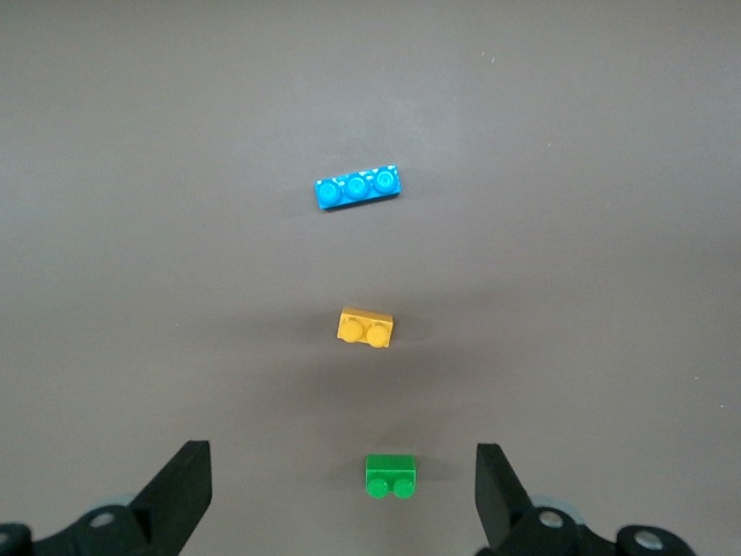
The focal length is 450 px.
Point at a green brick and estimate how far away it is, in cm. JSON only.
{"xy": [389, 475], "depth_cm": 56.1}
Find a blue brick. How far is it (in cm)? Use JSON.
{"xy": [358, 187], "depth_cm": 49.6}
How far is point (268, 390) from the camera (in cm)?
58.0
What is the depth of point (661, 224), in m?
0.549
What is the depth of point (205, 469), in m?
0.144
